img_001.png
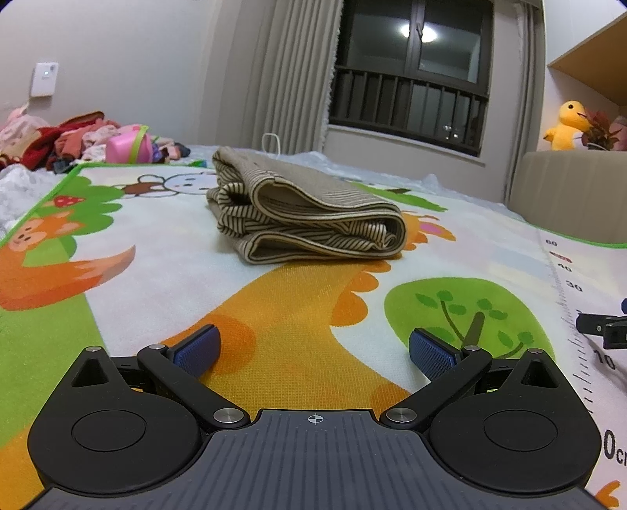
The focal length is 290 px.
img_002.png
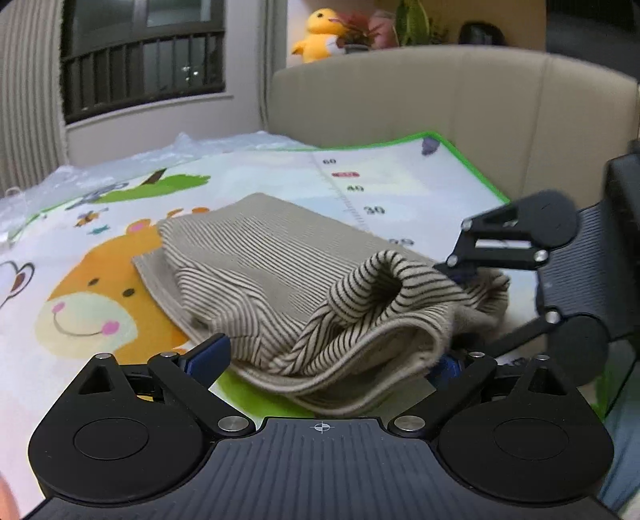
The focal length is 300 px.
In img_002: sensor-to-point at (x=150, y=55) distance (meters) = 1.509
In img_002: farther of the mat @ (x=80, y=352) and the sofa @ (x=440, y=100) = sofa
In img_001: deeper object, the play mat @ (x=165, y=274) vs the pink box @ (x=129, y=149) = pink box
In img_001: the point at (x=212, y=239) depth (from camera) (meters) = 0.250
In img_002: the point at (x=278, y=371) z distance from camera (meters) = 0.144
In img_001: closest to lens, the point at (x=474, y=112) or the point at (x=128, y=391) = point at (x=128, y=391)
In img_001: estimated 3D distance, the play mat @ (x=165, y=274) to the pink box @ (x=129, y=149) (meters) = 0.495
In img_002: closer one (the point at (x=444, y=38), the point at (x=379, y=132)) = point at (x=379, y=132)
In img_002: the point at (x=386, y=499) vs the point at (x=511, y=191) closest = point at (x=386, y=499)
